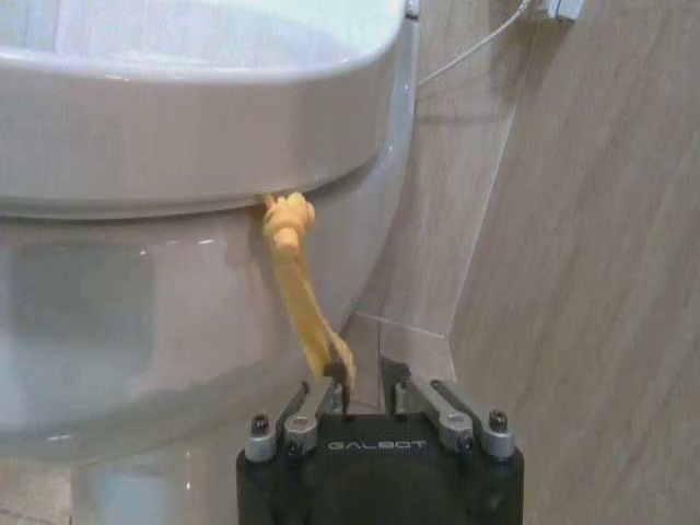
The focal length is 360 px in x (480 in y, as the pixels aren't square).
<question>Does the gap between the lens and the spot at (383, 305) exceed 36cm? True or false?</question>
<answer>True.</answer>
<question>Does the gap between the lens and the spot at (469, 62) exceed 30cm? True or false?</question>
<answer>True.</answer>
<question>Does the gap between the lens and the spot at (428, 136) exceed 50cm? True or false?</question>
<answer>True.</answer>
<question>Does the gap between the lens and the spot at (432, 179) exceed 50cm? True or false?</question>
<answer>True.</answer>
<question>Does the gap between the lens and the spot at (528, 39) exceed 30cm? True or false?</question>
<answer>True.</answer>
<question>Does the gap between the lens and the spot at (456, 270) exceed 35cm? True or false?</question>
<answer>True.</answer>
